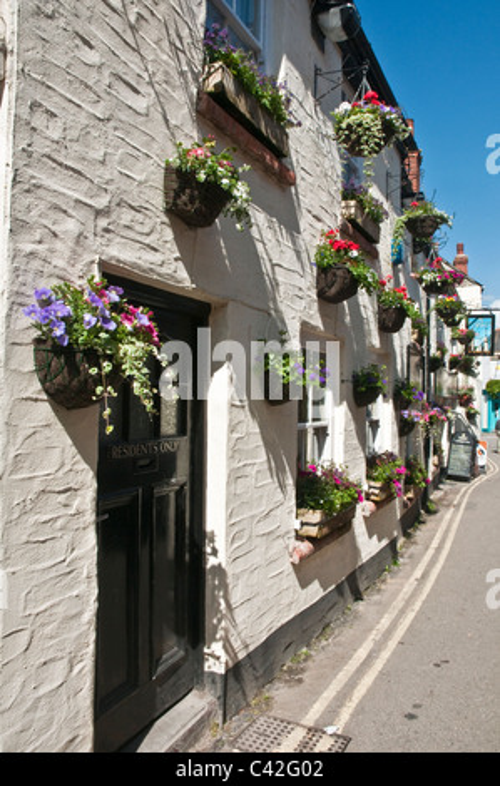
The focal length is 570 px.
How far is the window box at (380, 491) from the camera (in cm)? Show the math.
Edge pixels: (365, 492), (392, 492)
True size ≈ 35.5 cm
Apparent size = 392 − 365 = 27 px
Depth = focal length × true size ÷ apparent size = 570 × 35.5 ÷ 27 = 749.4 cm
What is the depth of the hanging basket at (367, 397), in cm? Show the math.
Edge pixels: (353, 397), (381, 392)
True size ≈ 35.1 cm
Apparent size = √((381 − 353)² + (397 − 392)²) = 28 px
Depth = focal length × true size ÷ apparent size = 570 × 35.1 ÷ 28 = 714.5 cm
